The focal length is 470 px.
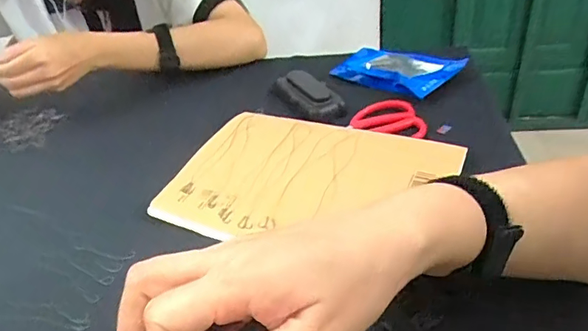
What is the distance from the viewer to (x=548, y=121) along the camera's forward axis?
5.831 feet

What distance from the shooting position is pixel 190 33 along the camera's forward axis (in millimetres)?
737

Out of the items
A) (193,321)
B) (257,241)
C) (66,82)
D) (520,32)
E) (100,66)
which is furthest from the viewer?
(520,32)

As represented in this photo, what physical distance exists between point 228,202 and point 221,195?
0.042 feet

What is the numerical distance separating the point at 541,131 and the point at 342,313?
183.9cm

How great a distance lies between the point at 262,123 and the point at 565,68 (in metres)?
1.588

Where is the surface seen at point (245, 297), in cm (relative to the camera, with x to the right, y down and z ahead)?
(-2.1, 5.7, 20.2)

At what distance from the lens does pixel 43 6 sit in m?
0.824

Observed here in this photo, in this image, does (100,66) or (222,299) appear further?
(100,66)

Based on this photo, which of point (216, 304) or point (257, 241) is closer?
point (216, 304)

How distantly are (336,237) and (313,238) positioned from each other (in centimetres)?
1.1

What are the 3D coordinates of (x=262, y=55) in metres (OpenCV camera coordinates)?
(-0.049, -0.171, 0.733)

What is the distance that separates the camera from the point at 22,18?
0.838 meters

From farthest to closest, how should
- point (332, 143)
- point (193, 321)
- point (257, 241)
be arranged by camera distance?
1. point (332, 143)
2. point (257, 241)
3. point (193, 321)

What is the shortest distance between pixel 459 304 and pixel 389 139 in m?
0.234

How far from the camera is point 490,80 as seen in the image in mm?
1688

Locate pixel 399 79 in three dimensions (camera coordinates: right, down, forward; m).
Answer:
(0.132, -0.108, 0.591)

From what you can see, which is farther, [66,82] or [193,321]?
[66,82]

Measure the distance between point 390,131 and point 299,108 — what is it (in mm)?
125

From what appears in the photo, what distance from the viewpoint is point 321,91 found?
0.577m

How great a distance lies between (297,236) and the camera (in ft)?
0.750

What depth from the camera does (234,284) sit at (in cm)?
20.5

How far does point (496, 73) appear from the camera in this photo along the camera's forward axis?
1673mm
